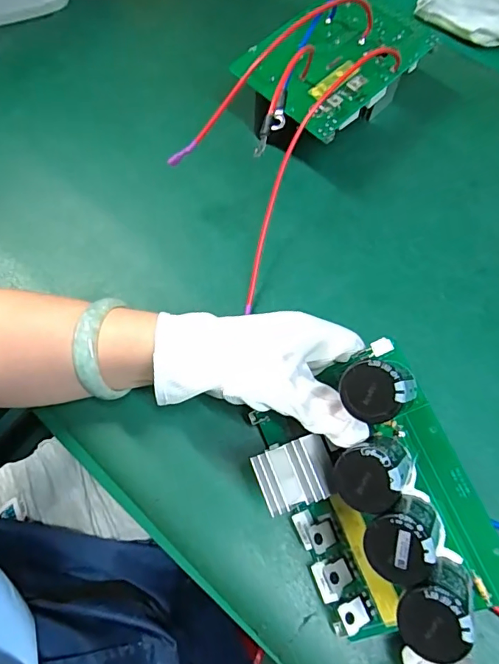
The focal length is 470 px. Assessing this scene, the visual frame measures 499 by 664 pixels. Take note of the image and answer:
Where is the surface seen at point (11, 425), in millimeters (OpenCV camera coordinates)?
(-351, 138, 677)

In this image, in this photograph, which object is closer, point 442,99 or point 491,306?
point 491,306

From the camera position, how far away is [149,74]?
45.9 centimetres

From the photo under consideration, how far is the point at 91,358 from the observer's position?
291mm

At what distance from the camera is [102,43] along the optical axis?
476 mm

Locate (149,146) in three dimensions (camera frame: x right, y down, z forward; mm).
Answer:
(-95, -176, 437)

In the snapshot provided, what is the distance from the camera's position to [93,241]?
399 mm

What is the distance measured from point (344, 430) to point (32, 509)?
0.303 m

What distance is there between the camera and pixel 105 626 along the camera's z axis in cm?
37.2

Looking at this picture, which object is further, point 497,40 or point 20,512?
point 497,40

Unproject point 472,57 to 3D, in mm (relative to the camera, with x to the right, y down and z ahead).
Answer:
(226, -279, 476)

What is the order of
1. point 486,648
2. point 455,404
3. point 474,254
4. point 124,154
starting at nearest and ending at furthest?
point 486,648, point 455,404, point 474,254, point 124,154

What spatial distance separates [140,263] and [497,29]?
16.60 inches

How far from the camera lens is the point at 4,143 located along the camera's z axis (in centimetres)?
43.8

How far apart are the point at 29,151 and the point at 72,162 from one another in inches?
1.75

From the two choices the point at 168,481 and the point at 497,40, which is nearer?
the point at 168,481

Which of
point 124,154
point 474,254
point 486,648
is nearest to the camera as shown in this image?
point 486,648

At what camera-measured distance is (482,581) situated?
0.871ft

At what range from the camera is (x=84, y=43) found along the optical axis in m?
0.479

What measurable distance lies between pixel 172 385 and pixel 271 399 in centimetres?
6.1

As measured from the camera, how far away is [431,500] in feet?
0.921

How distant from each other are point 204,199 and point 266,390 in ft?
0.723

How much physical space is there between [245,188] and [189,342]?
198 millimetres
